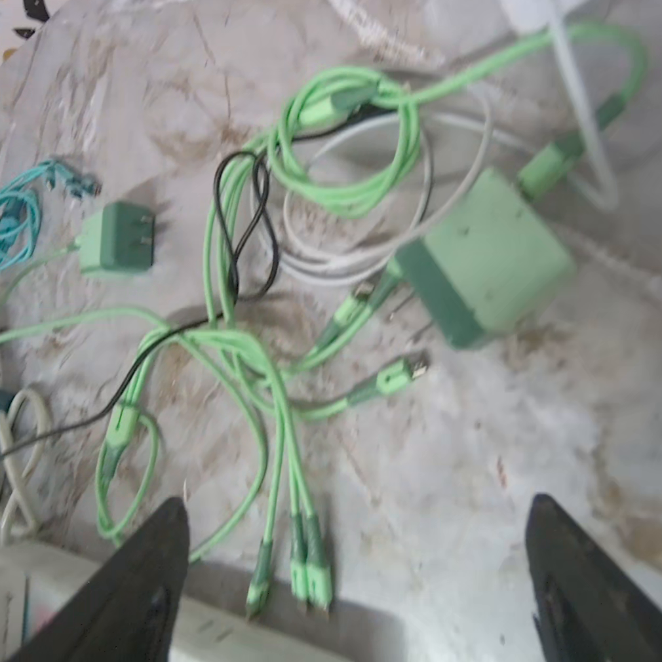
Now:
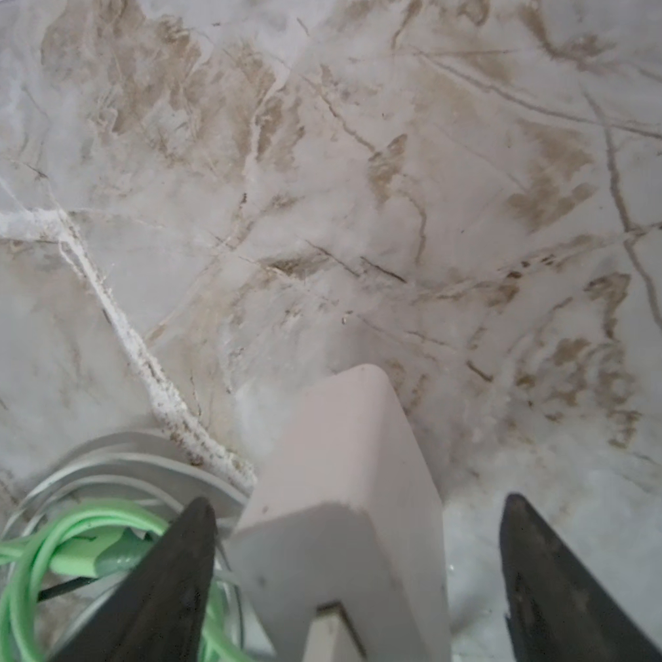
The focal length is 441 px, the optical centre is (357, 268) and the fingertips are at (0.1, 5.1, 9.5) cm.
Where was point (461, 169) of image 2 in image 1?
out of view
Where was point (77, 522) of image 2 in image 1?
[319, 83]
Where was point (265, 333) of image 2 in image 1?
out of view
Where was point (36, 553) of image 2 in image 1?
[289, 111]
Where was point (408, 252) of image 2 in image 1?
out of view
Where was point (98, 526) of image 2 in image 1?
[334, 81]
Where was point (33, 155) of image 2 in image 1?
out of view
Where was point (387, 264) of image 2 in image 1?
out of view
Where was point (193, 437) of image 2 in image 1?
[392, 51]
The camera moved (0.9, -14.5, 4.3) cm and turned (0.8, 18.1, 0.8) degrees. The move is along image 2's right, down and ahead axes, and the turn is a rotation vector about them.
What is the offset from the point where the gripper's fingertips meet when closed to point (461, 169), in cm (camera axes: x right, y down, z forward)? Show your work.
In image 1: out of view, so can't triangulate
Depth by eye ≈ 14.1 cm
Right of the camera ≈ 3.3 cm
Down from the camera ≈ -3.0 cm
Offset = (right, down, depth) - fingertips = (3.3, -3.0, 14.1) - (0.1, 5.1, 9.5) = (3.2, -8.1, 4.6) cm
Between the fingers? no
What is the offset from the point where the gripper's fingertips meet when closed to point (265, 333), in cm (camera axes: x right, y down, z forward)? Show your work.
In image 1: out of view, so can't triangulate
Depth by eye ≈ 15.2 cm
Right of the camera = (x - centre x) · depth / focal length = (265 - 357) · 15.2 / 441 = -3.2 cm
Down from the camera = (y - centre y) · depth / focal length = (333 - 268) · 15.2 / 441 = 2.2 cm
Offset = (right, down, depth) - fingertips = (-3.2, 2.2, 15.2) - (0.1, 5.1, 9.5) = (-3.3, -2.9, 5.7) cm
Between the fingers? no
